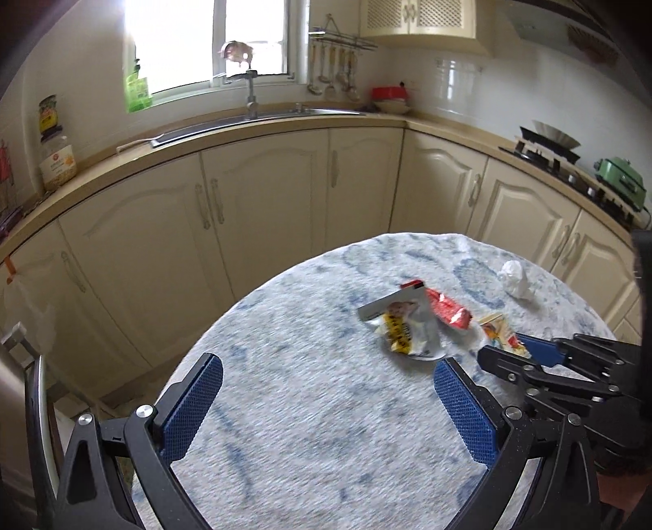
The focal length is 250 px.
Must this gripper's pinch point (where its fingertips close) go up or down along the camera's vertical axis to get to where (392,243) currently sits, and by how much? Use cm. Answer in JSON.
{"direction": "up", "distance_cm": 9.3}

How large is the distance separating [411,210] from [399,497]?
125.2 cm

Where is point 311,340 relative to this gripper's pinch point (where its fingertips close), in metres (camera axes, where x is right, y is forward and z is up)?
(-0.014, 0.104, -0.015)

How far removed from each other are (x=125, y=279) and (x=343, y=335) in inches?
29.86

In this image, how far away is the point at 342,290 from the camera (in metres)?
0.284

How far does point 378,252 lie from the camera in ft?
1.109

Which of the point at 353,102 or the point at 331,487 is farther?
the point at 353,102

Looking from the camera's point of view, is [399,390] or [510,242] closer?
[399,390]

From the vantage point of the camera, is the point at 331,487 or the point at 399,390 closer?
the point at 331,487

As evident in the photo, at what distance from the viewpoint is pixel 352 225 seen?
1.186m

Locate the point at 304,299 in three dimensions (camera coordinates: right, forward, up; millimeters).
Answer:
(-24, 273, -14)

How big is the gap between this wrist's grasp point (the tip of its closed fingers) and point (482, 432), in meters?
0.084

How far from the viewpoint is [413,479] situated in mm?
141

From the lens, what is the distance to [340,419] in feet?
0.590

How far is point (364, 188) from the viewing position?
1097 millimetres

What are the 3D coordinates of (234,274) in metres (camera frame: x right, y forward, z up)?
(-0.341, 0.930, 0.040)

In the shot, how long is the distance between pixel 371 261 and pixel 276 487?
0.266 meters

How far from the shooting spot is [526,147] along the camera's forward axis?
2.549ft

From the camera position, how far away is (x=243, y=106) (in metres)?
1.015

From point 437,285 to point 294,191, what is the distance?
28.51 inches

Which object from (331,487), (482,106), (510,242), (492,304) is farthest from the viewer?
(482,106)

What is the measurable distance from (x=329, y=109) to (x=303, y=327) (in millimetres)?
1467

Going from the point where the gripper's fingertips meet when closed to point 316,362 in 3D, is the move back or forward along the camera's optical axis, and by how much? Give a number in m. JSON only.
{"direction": "forward", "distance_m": 0.088}

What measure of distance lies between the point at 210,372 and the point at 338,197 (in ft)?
3.348

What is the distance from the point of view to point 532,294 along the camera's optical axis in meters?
0.287

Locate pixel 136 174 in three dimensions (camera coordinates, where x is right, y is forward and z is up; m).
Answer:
(-0.505, 0.515, 0.293)

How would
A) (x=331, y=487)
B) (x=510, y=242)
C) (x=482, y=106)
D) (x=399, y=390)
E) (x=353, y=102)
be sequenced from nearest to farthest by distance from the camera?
(x=331, y=487) < (x=399, y=390) < (x=510, y=242) < (x=482, y=106) < (x=353, y=102)
